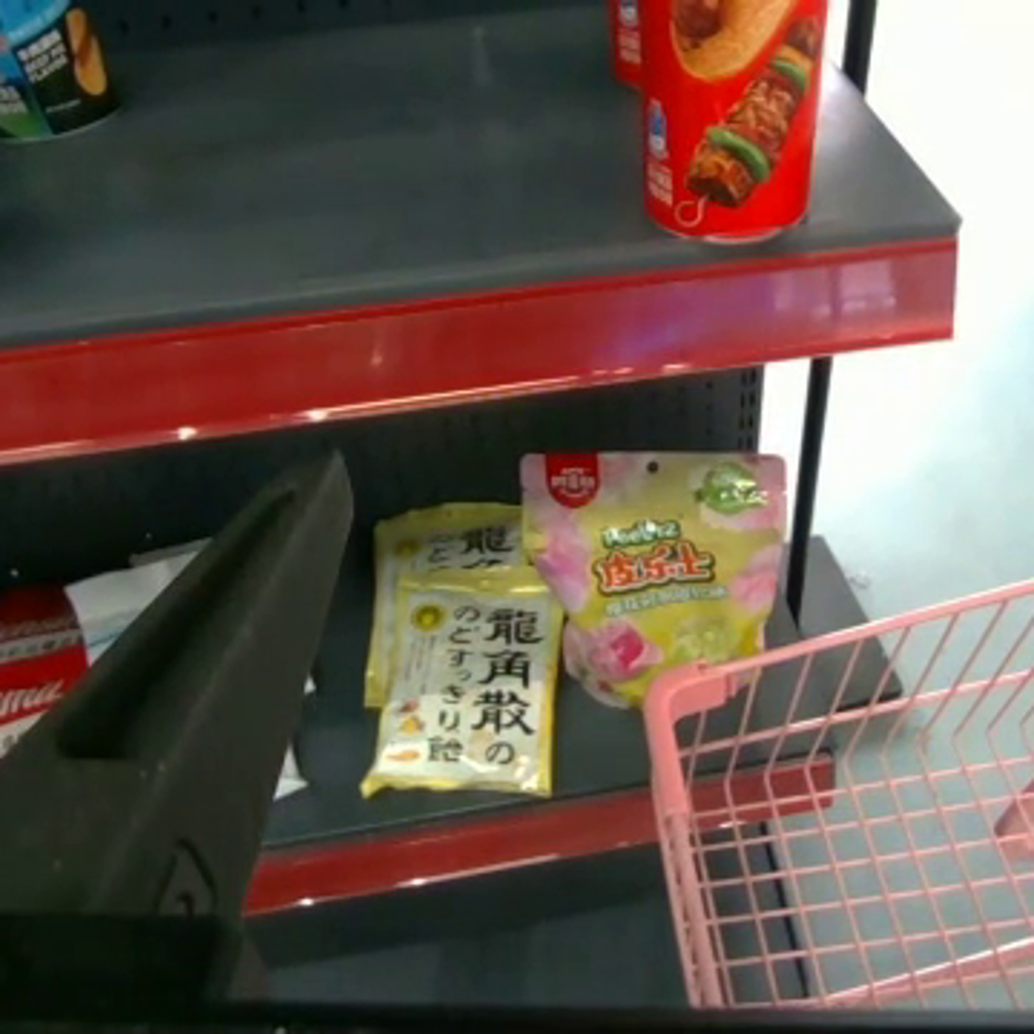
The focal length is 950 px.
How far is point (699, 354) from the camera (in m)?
0.37
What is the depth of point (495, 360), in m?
0.36
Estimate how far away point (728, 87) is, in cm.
31.6
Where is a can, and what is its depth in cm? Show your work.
Location: (730, 47)
Edge pixels: (644, 120), (814, 120)
Span in the image = 814 - 644 = 170 px
Real span ≈ 6.0 cm
Depth = focal length × real span / span in the image = 950 × 6.0 / 170 = 33.5 cm
